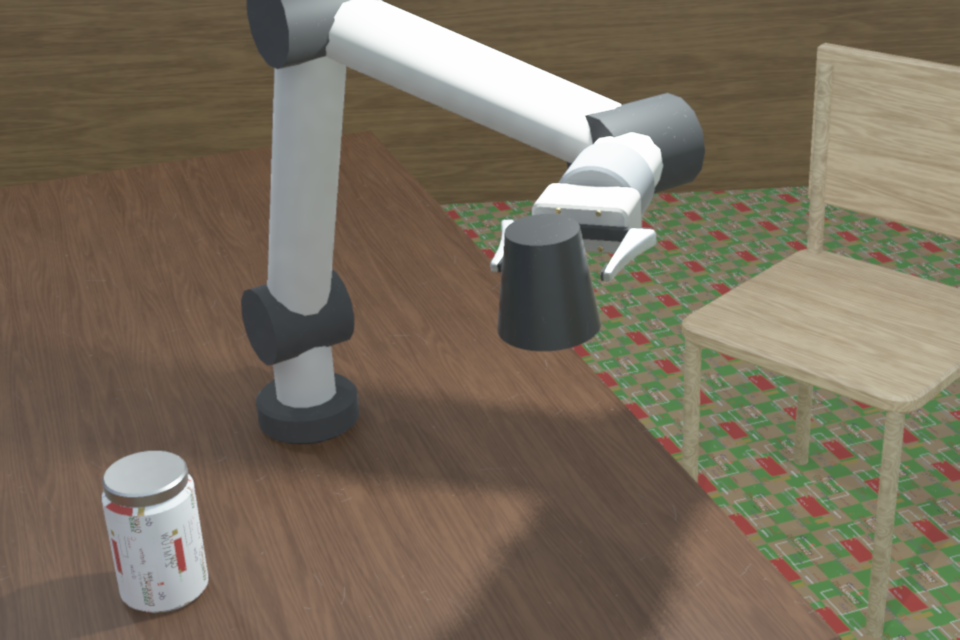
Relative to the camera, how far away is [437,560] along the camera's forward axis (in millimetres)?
1355

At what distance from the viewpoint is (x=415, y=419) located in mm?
1596

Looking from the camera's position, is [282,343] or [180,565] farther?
[282,343]

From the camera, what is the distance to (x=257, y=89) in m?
4.009

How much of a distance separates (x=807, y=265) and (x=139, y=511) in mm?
1638

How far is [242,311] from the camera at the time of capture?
5.094ft

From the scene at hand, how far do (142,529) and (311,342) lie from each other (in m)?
0.333

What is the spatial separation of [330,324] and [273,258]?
101 millimetres

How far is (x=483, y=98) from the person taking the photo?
1.270m

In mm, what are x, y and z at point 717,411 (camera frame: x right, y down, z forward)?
(509, 196, 3041)

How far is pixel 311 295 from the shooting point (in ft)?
4.890

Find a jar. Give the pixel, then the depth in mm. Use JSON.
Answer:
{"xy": [154, 531], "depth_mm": 1257}

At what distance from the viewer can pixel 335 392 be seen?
1.586 metres

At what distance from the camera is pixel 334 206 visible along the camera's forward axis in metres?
1.442

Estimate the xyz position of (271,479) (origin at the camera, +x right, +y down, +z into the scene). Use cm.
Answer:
(-22.0, 16.8, 149.7)

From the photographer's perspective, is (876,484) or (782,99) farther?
(782,99)

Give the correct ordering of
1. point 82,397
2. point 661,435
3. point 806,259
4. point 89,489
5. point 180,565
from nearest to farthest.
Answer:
1. point 180,565
2. point 89,489
3. point 82,397
4. point 806,259
5. point 661,435

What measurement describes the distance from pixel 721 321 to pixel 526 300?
1.402 m
